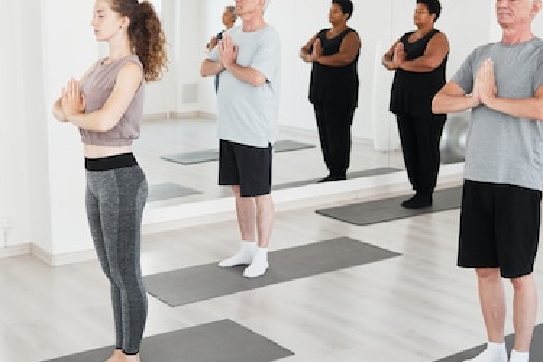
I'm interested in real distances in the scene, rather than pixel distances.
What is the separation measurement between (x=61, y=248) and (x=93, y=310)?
0.82 meters

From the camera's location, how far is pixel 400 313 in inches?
163

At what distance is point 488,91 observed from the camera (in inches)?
120

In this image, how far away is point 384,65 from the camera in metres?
6.34

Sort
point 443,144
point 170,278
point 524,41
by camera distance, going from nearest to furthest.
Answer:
1. point 524,41
2. point 170,278
3. point 443,144

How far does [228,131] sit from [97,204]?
4.75 feet

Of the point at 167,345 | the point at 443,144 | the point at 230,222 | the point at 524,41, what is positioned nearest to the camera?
the point at 524,41

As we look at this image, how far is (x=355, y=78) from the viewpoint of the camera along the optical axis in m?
6.30

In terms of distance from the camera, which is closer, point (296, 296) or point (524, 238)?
point (524, 238)

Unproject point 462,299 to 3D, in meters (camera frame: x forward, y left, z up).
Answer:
(4.32, -0.94, -0.58)

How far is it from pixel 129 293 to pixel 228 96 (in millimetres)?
1518

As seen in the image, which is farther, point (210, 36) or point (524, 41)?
point (210, 36)

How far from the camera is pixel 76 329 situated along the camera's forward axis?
3894 millimetres

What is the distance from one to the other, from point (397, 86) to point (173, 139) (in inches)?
66.8

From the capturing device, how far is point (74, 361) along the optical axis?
3539 millimetres

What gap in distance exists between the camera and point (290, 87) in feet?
20.2

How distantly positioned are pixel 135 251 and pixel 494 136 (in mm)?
1345

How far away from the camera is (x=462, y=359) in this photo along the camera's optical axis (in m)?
3.56

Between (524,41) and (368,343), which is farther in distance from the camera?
(368,343)

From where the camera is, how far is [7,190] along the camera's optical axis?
16.3 ft

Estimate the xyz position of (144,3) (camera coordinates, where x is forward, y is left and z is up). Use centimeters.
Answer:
(313, 46, 64)

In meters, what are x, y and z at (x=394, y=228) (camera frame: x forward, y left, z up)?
(5.71, -0.80, -0.31)

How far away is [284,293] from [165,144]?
155 centimetres
